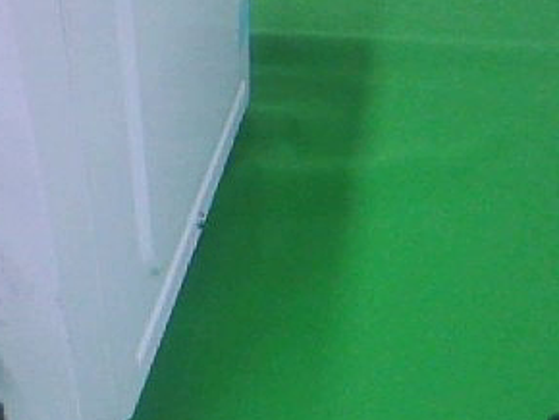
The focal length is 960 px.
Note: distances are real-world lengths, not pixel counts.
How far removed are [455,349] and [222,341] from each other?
4.07 inches

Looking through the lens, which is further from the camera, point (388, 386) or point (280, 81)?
point (280, 81)

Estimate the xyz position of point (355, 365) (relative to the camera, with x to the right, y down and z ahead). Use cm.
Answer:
(3.3, 6.7, 41.7)

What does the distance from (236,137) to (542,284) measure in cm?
19.7

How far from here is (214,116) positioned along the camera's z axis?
483mm

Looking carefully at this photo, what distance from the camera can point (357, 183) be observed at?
1.714 ft

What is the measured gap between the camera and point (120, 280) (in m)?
0.343

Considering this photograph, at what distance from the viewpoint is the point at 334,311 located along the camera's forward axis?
444 mm

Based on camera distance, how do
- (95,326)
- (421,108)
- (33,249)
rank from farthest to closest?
(421,108) → (95,326) → (33,249)

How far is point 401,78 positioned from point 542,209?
0.148 m

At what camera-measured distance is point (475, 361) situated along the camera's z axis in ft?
1.376

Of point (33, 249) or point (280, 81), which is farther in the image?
point (280, 81)

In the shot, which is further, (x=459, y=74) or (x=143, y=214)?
(x=459, y=74)

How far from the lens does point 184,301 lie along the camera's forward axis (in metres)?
0.448

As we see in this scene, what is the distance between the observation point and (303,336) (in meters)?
0.430

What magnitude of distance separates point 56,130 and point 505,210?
29.9 cm

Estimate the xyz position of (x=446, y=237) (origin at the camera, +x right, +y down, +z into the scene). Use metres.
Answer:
(0.084, 0.014, 0.487)

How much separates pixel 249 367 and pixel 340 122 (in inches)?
8.03

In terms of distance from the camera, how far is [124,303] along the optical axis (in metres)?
0.351

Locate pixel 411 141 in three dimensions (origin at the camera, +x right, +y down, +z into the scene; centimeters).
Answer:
(7.6, -3.9, 55.6)

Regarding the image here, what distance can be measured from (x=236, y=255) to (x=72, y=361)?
0.181m

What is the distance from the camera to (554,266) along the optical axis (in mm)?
469

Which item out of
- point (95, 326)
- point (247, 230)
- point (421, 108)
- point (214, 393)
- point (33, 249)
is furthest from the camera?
point (421, 108)
